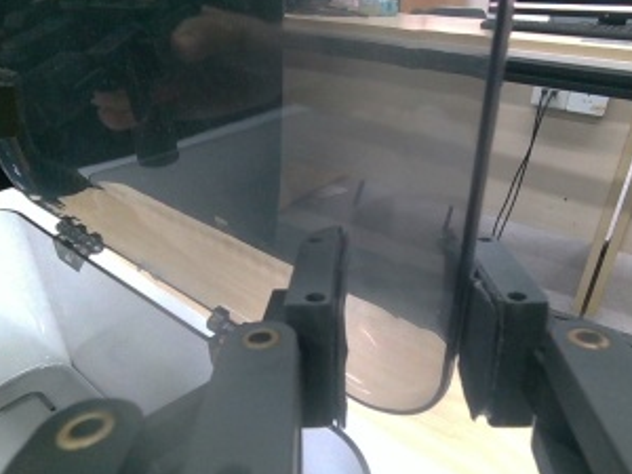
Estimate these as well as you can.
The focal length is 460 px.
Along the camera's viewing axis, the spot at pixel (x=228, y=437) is 2.0 in out.
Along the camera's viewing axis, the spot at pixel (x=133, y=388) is 8.6 in out.
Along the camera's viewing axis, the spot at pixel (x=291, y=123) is 4.1 in out.
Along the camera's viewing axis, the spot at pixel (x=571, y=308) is 50.7 in out.
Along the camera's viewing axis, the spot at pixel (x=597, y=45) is 39.0 in out.
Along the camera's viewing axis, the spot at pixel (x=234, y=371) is 2.5 in out.
